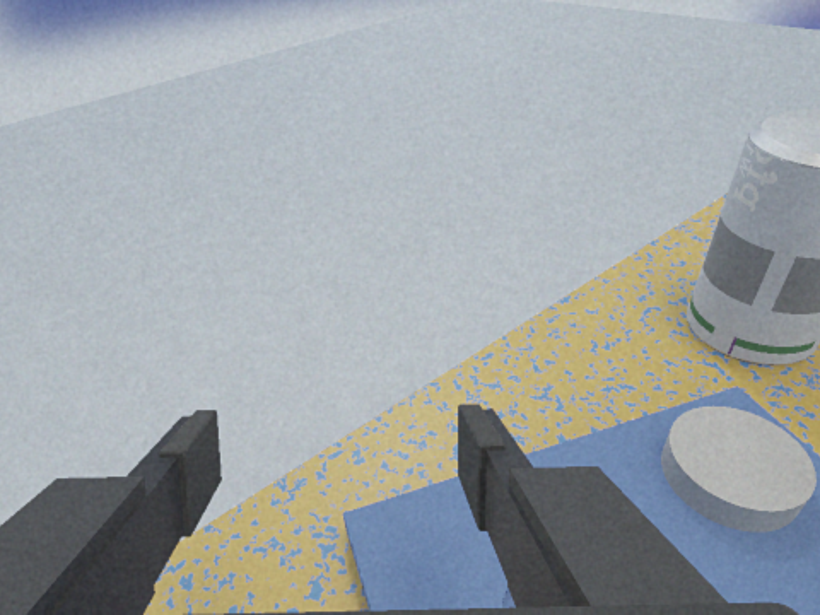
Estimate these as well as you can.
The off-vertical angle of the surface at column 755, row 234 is 0°.
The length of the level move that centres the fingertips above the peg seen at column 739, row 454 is 16.2 centimetres.
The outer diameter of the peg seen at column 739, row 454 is 5.2 centimetres.
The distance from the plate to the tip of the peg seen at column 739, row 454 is 1.5 centimetres.
